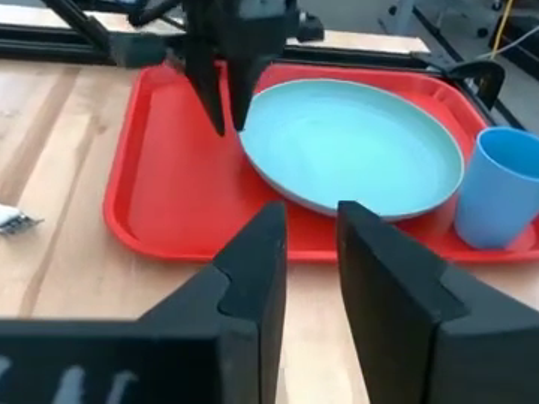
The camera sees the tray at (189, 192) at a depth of 0.48 m.
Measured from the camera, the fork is 0.42 m away.
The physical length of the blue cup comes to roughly 0.12 m.
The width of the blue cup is 0.07 m.
